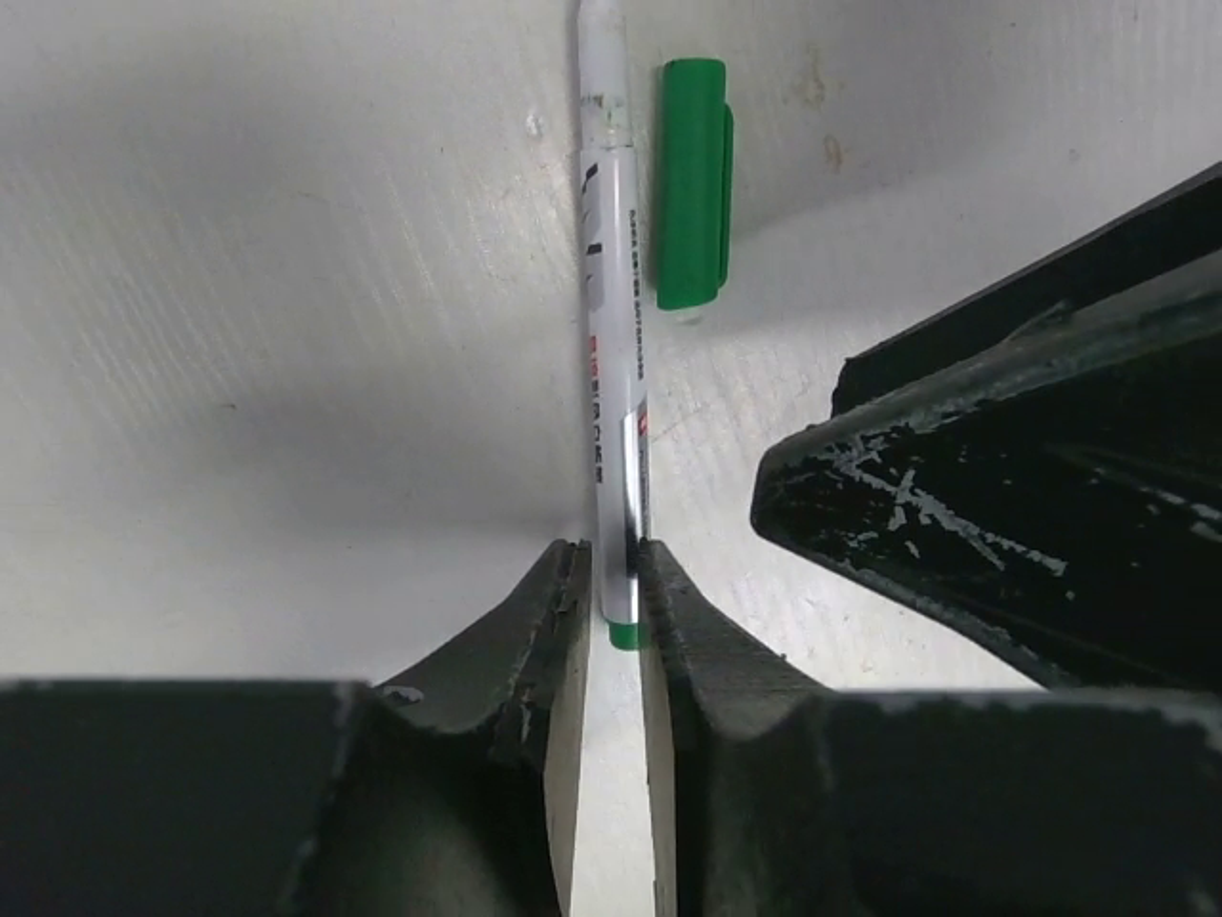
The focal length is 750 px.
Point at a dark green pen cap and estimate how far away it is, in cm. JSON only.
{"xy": [697, 123], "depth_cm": 12.9}
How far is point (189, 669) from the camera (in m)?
0.149
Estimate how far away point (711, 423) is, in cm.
15.7
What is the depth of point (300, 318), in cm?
13.3
